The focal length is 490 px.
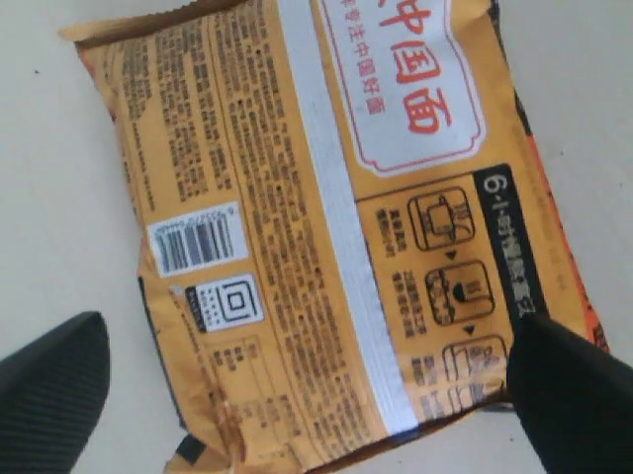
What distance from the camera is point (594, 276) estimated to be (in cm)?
17.1

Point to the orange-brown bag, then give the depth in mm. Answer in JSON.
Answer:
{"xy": [327, 227], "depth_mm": 134}

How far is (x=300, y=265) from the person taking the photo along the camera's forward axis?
13.6 centimetres

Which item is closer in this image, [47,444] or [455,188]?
[47,444]

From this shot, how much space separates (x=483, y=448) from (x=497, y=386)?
0.148ft

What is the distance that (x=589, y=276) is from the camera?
0.560 ft

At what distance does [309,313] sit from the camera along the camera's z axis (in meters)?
0.137

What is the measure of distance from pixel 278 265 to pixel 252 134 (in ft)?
0.126

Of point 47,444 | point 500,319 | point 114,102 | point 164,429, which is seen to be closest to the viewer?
point 47,444

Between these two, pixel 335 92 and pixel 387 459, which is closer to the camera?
pixel 335 92

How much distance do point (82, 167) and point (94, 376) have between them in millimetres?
110

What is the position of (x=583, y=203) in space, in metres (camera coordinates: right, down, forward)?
(0.094, -0.004, 0.172)

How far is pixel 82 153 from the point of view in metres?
0.195

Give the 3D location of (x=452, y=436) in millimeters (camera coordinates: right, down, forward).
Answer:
(48, 78, 173)

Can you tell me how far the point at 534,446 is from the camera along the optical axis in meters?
0.111

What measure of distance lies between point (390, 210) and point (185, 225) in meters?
0.060

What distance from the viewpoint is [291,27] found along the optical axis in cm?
14.3

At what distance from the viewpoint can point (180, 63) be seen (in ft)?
0.495
